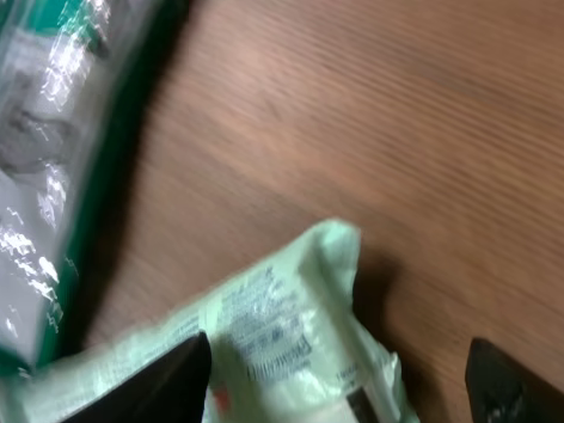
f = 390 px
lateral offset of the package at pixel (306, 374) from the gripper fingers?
left 7 mm

